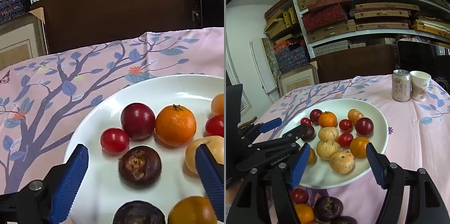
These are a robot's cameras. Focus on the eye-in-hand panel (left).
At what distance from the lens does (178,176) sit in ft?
0.573

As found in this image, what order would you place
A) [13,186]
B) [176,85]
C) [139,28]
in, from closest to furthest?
[13,186] → [176,85] → [139,28]

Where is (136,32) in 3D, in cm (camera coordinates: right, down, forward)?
(12.5, -43.1, 98.0)

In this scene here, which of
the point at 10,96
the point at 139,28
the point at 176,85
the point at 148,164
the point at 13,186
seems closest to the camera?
the point at 148,164

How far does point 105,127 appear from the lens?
0.750ft

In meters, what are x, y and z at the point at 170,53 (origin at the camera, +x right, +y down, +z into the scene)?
(0.121, -0.122, 0.375)

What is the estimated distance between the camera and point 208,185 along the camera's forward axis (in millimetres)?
87

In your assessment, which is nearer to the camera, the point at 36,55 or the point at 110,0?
the point at 110,0

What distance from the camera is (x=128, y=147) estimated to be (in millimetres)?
209

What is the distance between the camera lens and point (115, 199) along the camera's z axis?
170 mm

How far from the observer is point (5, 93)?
1.289 ft

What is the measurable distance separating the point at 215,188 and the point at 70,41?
1061mm

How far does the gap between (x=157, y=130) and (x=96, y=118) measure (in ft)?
0.239

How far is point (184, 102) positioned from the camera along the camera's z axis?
24.5 cm

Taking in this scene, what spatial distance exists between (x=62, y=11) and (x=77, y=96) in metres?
0.828

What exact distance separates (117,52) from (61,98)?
17.3 centimetres

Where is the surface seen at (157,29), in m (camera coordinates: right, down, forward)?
(0.242, -0.451, 0.964)

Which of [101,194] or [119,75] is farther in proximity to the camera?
[119,75]

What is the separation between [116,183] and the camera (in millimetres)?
183

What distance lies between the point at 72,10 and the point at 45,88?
76.2 centimetres

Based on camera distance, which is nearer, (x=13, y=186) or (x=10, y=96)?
(x=13, y=186)

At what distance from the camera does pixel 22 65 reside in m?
0.488

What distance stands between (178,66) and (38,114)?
0.865ft
